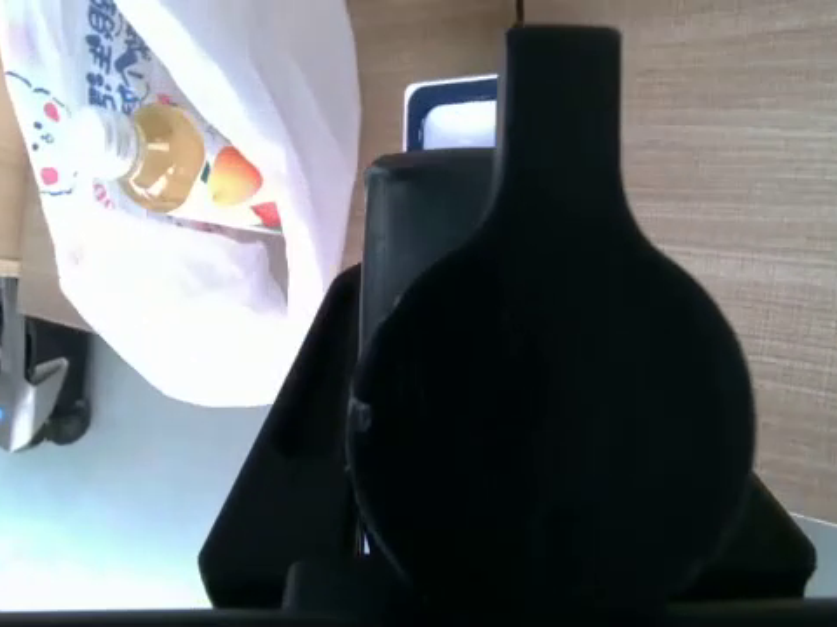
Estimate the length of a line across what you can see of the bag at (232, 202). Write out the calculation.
Physical size ≈ 18.9 cm
Endpoints: (42, 202), (349, 202)
Apparent size = 349 - 42 = 307 px
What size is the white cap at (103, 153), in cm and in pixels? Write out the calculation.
Physical size ≈ 3.8 cm
Endpoints: (101, 178), (107, 110)
Apparent size = √((107 - 101)² + (178 - 110)²) = 68 px
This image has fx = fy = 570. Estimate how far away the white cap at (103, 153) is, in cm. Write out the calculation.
Distance from the camera = focal length × physical size / apparent size = 570 × 3.8 / 68 = 31.9 cm
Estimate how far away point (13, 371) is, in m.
1.61
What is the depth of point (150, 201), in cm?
35.7
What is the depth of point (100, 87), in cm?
41.9
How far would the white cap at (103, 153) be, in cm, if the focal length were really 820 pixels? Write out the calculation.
Distance from the camera = focal length × physical size / apparent size = 820 × 3.8 / 68 = 45.8 cm
